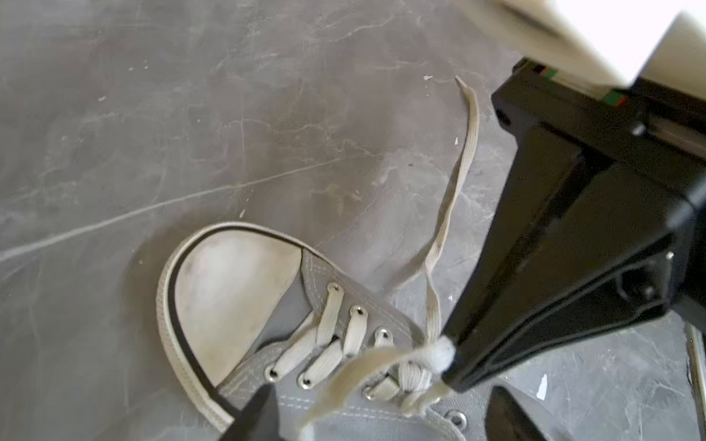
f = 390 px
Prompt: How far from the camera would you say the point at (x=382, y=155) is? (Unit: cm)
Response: Roughly 29.9 cm.

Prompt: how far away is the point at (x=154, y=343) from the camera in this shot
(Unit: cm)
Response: Roughly 21.0 cm.

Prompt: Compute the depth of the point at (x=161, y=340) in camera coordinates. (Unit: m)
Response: Roughly 0.212 m.

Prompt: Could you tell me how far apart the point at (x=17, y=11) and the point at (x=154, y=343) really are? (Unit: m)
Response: Roughly 0.229 m.

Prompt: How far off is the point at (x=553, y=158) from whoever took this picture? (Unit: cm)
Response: Roughly 11.3 cm.

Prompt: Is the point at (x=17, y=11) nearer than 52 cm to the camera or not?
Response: Yep.

